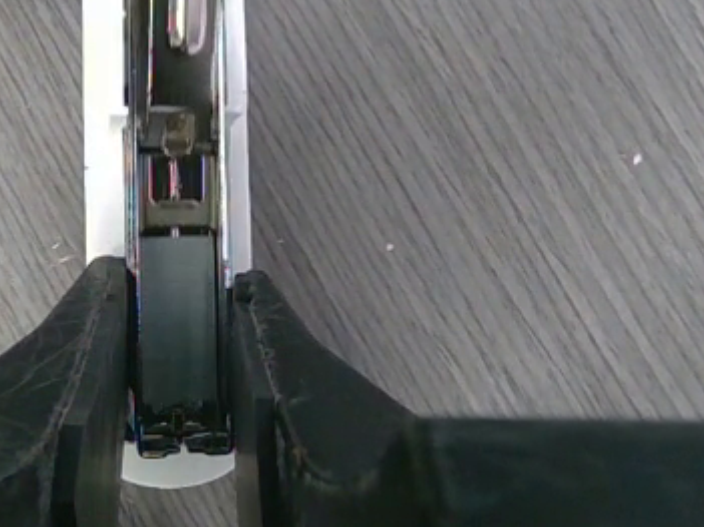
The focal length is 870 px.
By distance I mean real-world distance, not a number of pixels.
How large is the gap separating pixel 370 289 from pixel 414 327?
11 mm

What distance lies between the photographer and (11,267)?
0.509 ft

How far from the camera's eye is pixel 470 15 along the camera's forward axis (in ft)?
0.579

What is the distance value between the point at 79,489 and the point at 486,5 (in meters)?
0.128

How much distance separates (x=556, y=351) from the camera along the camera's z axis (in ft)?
0.588

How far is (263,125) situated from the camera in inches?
6.55

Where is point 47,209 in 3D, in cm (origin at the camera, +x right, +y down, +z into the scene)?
(-5.8, -1.0, 15.7)

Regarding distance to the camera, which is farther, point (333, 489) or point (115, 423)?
point (115, 423)

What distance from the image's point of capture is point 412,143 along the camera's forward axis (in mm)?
173

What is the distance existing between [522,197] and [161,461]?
88 millimetres

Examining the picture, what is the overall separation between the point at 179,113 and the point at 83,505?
6.3 cm

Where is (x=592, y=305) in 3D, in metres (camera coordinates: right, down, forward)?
(0.046, 0.008, 0.181)

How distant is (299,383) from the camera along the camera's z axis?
9.5 centimetres

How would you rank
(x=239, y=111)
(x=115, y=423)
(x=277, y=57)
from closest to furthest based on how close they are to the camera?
(x=115, y=423)
(x=239, y=111)
(x=277, y=57)

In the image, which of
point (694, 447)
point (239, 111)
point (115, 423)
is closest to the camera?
point (694, 447)

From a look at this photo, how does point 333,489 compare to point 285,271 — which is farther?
point 285,271

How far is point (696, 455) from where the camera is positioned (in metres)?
0.037

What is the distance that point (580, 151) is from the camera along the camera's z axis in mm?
181

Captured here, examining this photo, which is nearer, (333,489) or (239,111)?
(333,489)

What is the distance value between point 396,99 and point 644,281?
61 mm

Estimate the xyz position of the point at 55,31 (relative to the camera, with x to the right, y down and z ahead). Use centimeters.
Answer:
(-5.7, -4.5, 15.8)

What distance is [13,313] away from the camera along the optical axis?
0.155 metres

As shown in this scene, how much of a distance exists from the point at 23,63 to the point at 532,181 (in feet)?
0.335
